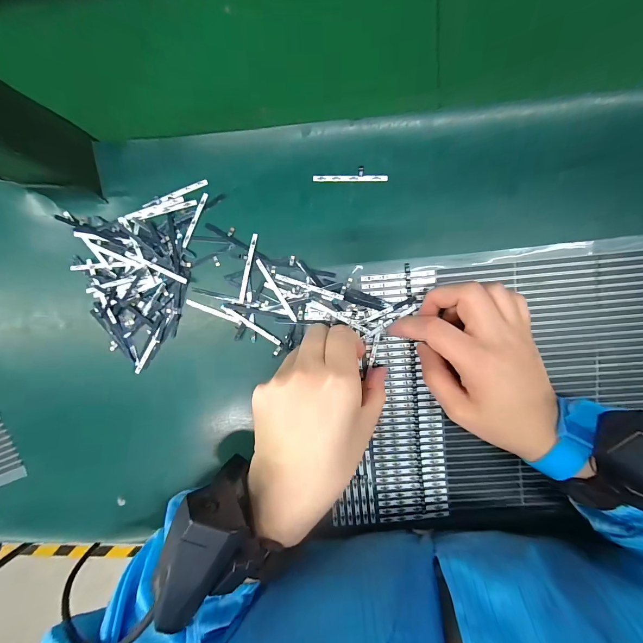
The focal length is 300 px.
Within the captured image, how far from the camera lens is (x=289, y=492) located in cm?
18.4

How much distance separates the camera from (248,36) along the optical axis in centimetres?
36.9

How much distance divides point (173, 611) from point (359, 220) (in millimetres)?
275

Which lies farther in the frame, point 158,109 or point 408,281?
point 158,109

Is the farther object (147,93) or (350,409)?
(147,93)

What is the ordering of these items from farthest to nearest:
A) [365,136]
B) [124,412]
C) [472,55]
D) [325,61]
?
[472,55], [325,61], [124,412], [365,136]

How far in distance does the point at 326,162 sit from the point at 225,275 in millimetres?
125

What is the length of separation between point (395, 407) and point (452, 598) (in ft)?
0.410

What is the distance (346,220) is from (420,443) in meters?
0.201

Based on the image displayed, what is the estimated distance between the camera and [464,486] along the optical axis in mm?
265

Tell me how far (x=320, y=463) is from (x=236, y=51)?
47.4 centimetres

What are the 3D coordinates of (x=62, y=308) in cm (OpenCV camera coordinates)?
(-23.4, -1.2, 27.3)

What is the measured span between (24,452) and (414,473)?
37.2cm

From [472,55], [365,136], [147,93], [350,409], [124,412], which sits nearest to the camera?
[350,409]

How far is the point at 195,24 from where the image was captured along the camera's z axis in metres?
0.346

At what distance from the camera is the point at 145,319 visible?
0.269 meters

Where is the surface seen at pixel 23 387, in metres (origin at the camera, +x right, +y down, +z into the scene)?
(-0.281, 0.062, 0.284)

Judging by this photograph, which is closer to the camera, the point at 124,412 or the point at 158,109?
the point at 124,412

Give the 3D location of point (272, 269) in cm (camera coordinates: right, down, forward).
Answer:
(-4.2, -4.4, 25.6)

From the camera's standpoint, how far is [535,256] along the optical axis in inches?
9.45

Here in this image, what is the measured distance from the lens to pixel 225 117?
389mm

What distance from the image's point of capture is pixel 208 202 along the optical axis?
0.255m

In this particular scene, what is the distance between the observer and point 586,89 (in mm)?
457
